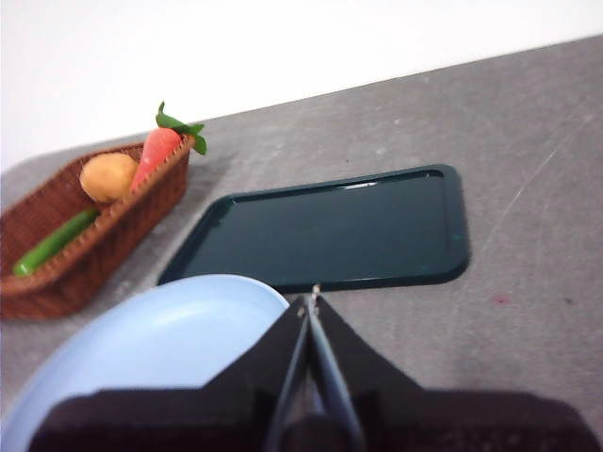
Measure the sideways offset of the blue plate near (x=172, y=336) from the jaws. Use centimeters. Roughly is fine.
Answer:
left 10 cm
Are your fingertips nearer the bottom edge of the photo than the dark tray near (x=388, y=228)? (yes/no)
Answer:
yes
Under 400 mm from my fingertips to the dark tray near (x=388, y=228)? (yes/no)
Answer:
yes
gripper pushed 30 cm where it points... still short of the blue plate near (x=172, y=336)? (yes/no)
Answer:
no
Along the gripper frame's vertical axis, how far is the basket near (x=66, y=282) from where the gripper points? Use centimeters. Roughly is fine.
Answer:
down 10 cm
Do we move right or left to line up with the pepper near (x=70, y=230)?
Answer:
left
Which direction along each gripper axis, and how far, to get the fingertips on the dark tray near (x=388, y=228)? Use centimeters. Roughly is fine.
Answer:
right 7 cm / down 6 cm / forward 23 cm
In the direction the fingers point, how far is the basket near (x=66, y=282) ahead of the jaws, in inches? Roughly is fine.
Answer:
8 in
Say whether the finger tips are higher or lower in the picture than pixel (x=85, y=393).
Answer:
higher
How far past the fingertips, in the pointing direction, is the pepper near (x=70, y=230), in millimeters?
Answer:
316 mm
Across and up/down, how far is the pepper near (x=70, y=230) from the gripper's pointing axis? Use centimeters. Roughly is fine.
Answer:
left 25 cm / down 10 cm
